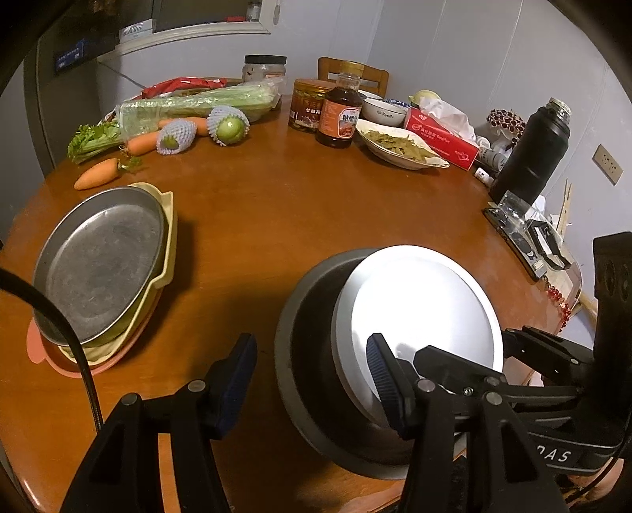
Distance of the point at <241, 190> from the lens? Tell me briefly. From where the picture was taken, the point at <241, 190> is about 25.0 cm away.
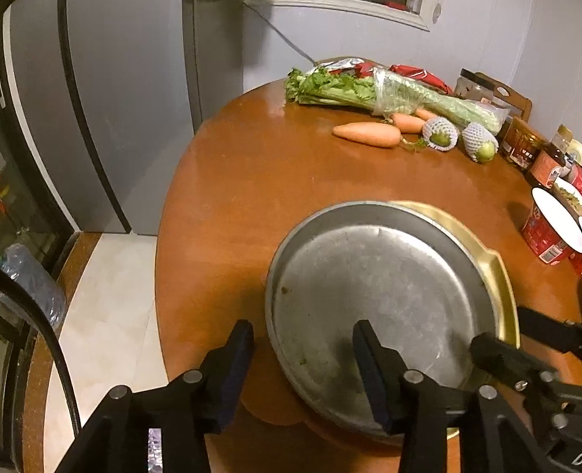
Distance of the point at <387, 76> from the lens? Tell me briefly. From where the picture was taken, the point at <387, 76> is about 34.0 cm away.
